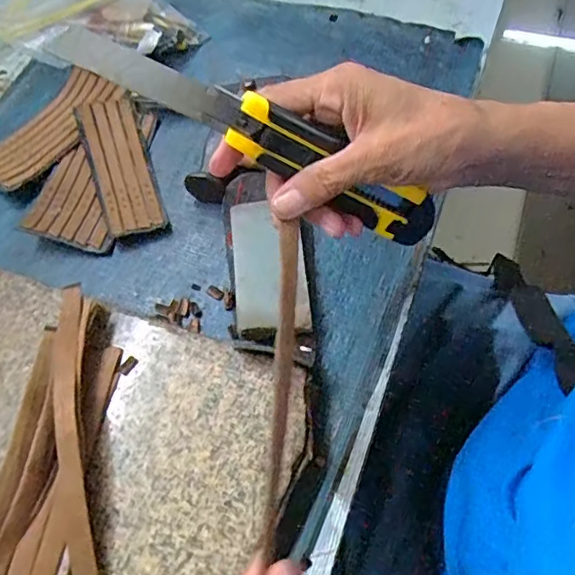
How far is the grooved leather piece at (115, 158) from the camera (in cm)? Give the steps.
Opposite edges: (101, 100), (139, 233)
True span parallel to the image plane ~ 11.8 cm
Span in pixels = sqrt((139 - 101)**2 + (233 - 100)**2) = 138 px
Focal length ~ 530 px
Depth = focal length * true span / span in pixels = 530 * 11.8 / 138 = 45.3 cm
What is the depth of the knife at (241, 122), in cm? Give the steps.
Opposite edges: (68, 27), (432, 227)
True span parallel to the image plane ~ 21.5 cm
Span in pixels = sqrt((432 - 68)**2 + (227 - 27)**2) = 415 px
Depth = focal length * true span / span in pixels = 530 * 21.5 / 415 = 27.5 cm
